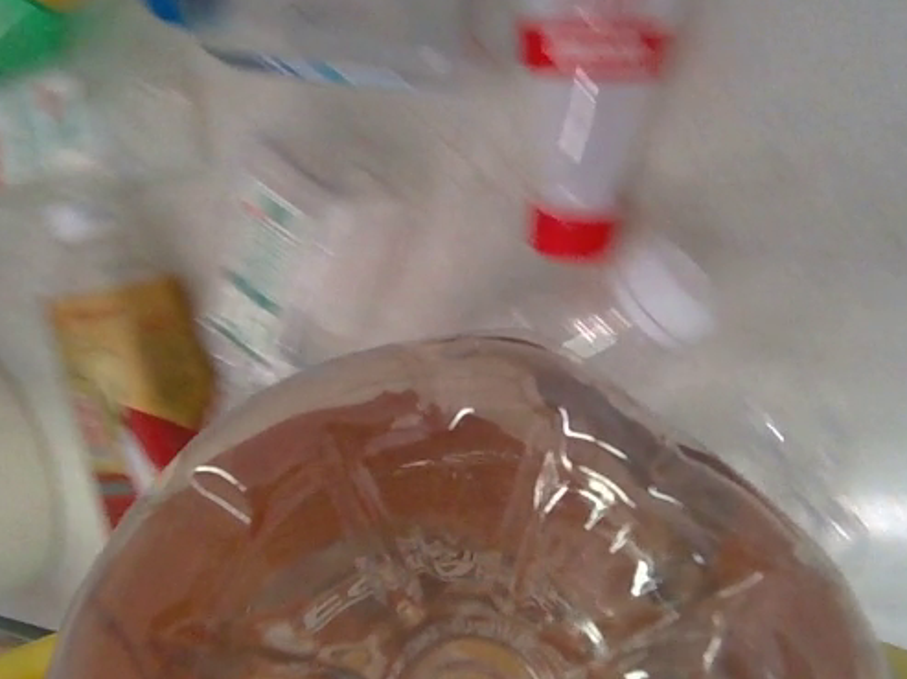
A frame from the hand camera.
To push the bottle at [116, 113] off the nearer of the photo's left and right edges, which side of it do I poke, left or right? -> Right
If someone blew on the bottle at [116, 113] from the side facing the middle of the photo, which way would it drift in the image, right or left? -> Left
